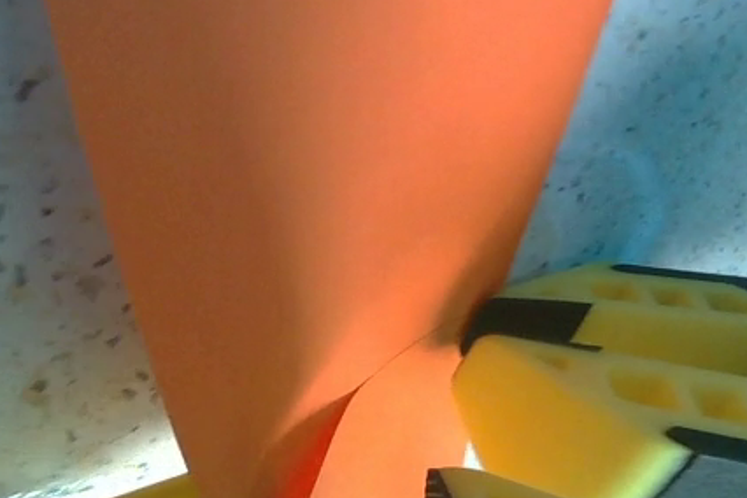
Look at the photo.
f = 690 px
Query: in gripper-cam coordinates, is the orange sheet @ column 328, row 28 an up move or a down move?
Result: up
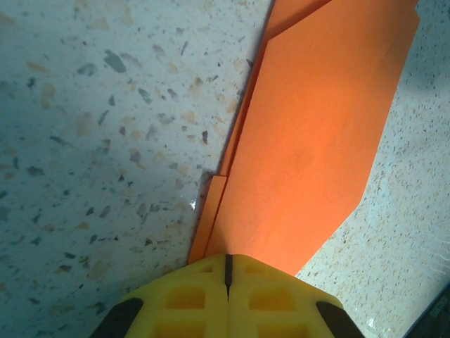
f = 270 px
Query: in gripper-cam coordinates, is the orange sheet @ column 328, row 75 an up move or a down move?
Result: up
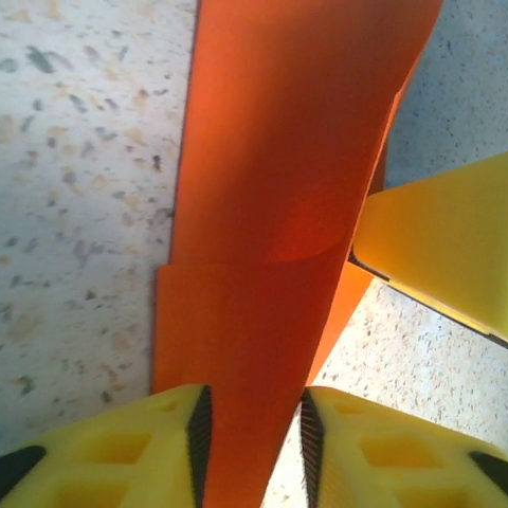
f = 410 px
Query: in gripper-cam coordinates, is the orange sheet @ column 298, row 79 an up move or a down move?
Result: up
